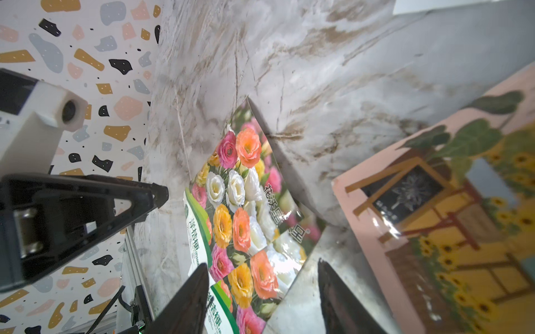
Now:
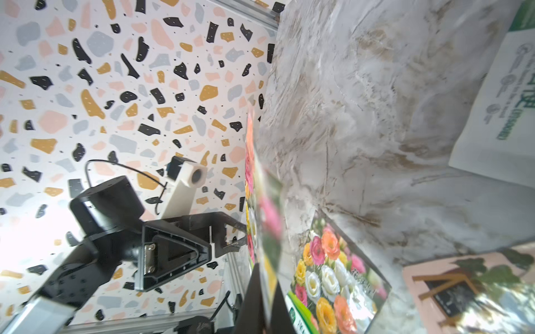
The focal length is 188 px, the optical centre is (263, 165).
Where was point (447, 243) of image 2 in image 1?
[390, 126]
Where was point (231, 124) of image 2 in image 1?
[111, 62]
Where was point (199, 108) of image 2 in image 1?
[43, 24]
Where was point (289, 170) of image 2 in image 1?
[192, 108]
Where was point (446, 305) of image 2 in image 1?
[390, 210]
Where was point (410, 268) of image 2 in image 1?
[342, 177]
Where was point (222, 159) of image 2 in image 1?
[102, 114]
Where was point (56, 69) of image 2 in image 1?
out of view
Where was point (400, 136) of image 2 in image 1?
[328, 2]
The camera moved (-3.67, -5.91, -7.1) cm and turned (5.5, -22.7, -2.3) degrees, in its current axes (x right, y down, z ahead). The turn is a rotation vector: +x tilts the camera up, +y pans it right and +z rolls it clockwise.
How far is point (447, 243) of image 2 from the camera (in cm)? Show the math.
In image 1: (390, 126)
Lens distortion: small, but non-square pixels can throw off triangulation
Depth by eye ≈ 13.3 cm
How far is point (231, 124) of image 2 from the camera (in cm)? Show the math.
In image 1: (111, 62)
Lens distortion: small, but non-square pixels can throw off triangulation
Depth by eye ≈ 63.0 cm
